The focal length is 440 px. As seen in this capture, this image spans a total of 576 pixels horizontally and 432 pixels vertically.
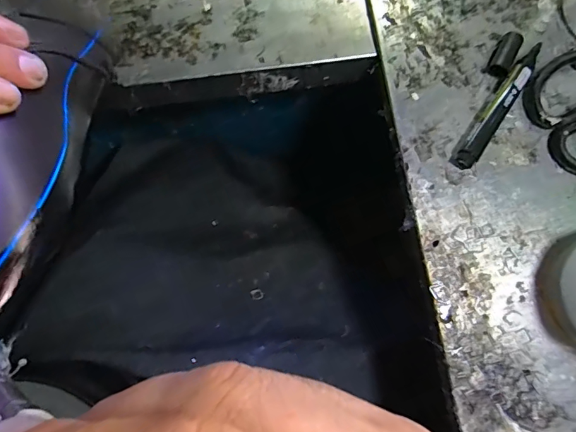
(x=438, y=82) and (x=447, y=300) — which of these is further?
(x=438, y=82)

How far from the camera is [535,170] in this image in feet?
1.170

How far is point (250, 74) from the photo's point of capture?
38.7 cm

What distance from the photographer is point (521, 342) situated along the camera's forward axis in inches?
12.93

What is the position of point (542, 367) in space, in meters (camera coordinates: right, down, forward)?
(0.186, 0.111, 0.323)

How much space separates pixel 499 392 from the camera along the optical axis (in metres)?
0.320

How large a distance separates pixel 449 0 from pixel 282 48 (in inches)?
6.04

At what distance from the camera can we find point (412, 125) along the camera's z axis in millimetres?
363

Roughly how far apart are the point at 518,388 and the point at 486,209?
13.4cm

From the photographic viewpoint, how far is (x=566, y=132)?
353mm

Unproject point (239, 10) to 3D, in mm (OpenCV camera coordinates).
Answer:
(-43, -181, 390)

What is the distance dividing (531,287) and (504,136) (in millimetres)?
122

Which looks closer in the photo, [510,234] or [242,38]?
[510,234]

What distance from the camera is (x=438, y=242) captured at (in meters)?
0.343

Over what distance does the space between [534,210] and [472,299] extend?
8.8 cm

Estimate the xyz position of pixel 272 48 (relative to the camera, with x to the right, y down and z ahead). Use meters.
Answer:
(-0.013, -0.144, 0.382)

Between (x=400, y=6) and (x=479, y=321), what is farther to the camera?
(x=400, y=6)

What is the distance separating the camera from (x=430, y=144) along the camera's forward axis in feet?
1.183

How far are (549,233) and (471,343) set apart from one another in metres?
0.107

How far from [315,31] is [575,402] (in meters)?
0.354

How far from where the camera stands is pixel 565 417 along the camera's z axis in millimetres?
317
